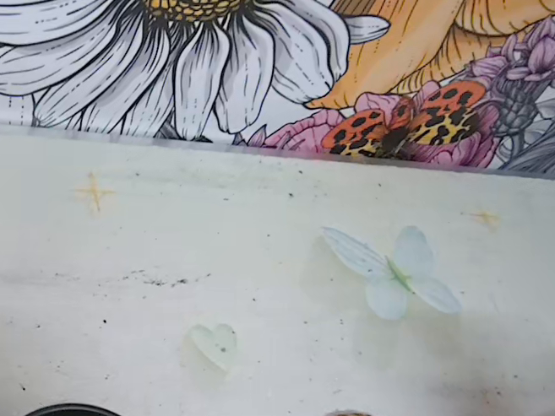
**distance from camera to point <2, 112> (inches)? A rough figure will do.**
About 17 inches

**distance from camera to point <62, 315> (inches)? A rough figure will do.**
About 13 inches

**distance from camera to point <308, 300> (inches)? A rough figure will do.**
About 18 inches

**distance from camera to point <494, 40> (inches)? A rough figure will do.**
About 23 inches

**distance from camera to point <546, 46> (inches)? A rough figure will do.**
About 24 inches

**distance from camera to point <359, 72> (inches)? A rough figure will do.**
About 22 inches

